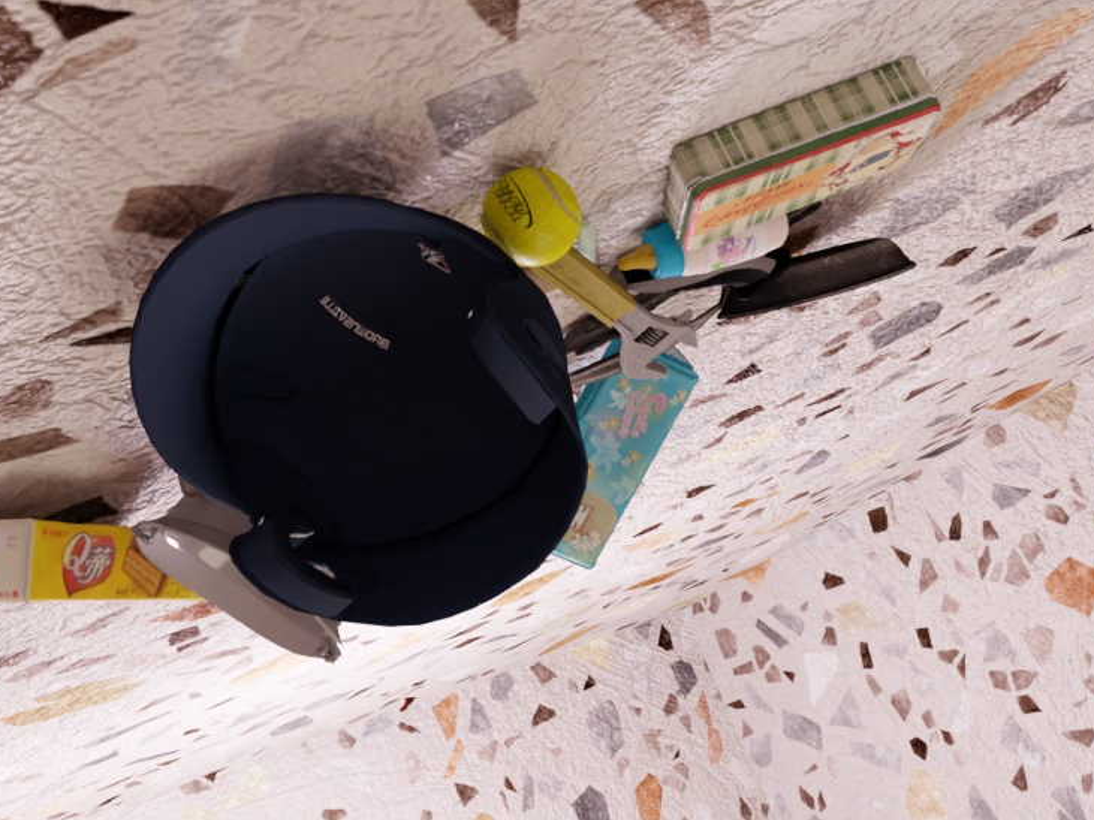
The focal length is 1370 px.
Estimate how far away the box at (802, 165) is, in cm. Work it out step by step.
Opposite edges: (664, 205), (937, 98)
True span parallel to the image plane: about 22.3 cm
Span in pixels = sqrt((937 - 664)^2 + (205 - 98)^2) = 293 px
Depth = focal length * true span / span in pixels = 1370 * 22.3 / 293 = 104.3 cm
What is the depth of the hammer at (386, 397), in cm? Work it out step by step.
Opposite edges: (140, 414), (575, 414)
True span parallel to the image plane: about 31.9 cm
Span in pixels = 575 - 140 = 435 px
Depth = focal length * true span / span in pixels = 1370 * 31.9 / 435 = 100.5 cm
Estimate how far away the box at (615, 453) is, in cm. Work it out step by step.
Opposite edges: (673, 349), (558, 558)
True span parallel to the image plane: about 23.9 cm
Span in pixels = sqrt((673 - 558)^2 + (558 - 349)^2) = 239 px
Depth = focal length * true span / span in pixels = 1370 * 23.9 / 239 = 137.0 cm
